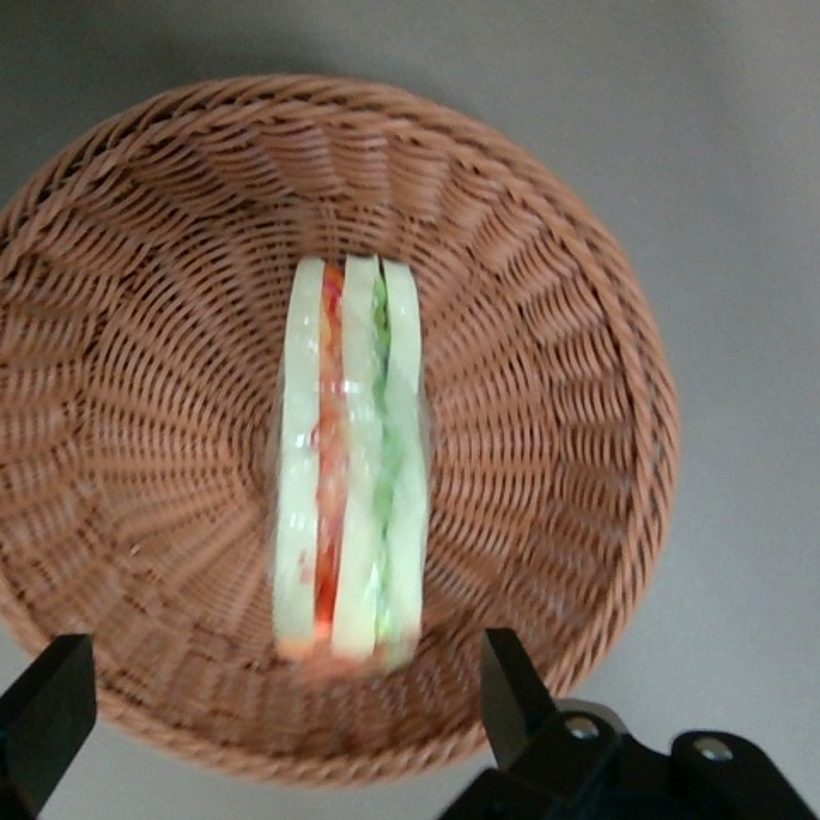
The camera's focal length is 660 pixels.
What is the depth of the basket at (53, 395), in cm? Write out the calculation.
True span: about 29.2 cm
Edge pixels: (177, 752), (436, 105)
Span in the image = sqrt((436 - 177)^2 + (752 - 105)^2) = 697 px
Distance = focal length * true span / span in the image = 660 * 29.2 / 697 = 27.6 cm
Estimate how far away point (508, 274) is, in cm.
27.8
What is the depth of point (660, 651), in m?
0.338
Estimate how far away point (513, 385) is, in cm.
29.4
